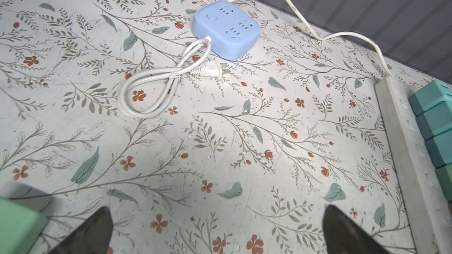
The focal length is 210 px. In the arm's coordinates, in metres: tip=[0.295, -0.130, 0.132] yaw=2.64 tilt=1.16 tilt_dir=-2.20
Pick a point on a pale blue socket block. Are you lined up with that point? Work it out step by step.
Pale blue socket block: at (444, 117)
Going straight down, the gripper lands at: (177, 250)
Error right in the image ≈ 0.343 m
Error up in the image ≈ 0.139 m
Image right, in the arm's axes = (cos(yaw), sin(yaw)) = (cos(2.64), sin(2.64)) = (-0.877, 0.481)
Image up, in the arm's axes = (-sin(yaw), cos(yaw)) = (-0.481, -0.877)
Move = error right × image right + error up × image up = 0.343 × (-0.877, 0.481) + 0.139 × (-0.481, -0.877) = (-0.368, 0.043) m
New position = tip + move = (0.295, -0.130) + (-0.368, 0.043) = (-0.073, -0.087) m
Length of the move = √((-0.368)² + 0.043²) = 0.371 m
Lined up (within 0.02 m)? 0.371 ≥ 0.02, so no
